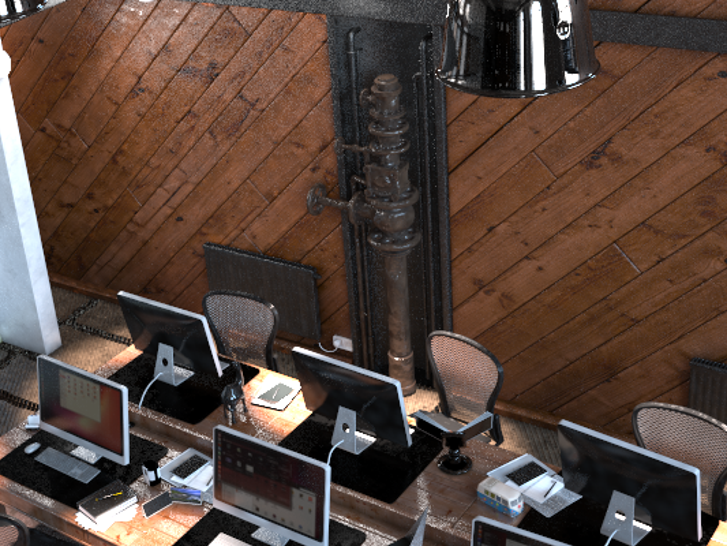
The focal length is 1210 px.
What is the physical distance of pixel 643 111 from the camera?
701 centimetres

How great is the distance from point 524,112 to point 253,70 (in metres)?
2.00

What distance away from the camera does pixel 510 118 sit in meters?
7.46

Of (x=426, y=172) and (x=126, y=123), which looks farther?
(x=126, y=123)

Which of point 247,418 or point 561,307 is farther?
point 561,307

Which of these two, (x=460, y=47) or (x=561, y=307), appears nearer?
(x=460, y=47)

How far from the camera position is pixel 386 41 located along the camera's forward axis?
7.91m

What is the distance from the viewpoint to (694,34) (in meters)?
6.61

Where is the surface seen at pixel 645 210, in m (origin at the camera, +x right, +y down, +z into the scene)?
(1.64, -0.37, 7.28)

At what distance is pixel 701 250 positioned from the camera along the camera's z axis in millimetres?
7213

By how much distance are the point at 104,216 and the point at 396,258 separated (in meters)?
2.87

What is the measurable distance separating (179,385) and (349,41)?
2.47 meters

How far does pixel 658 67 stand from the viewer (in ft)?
22.4

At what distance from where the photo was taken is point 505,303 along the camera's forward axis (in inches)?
319

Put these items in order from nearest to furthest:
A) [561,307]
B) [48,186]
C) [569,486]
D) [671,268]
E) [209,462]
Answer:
[569,486] < [209,462] < [671,268] < [561,307] < [48,186]

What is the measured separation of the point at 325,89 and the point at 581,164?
1.80 m

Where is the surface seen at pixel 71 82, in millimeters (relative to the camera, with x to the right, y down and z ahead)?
(-2289, -1497, 9301)

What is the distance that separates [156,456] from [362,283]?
2.27 meters

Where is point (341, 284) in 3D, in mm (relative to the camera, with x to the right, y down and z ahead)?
(-161, 83, 8779)

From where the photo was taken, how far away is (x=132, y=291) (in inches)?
395

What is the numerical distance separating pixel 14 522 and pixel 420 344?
3.68 metres

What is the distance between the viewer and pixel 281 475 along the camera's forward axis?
612 cm

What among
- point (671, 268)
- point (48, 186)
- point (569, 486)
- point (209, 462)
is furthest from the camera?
point (48, 186)
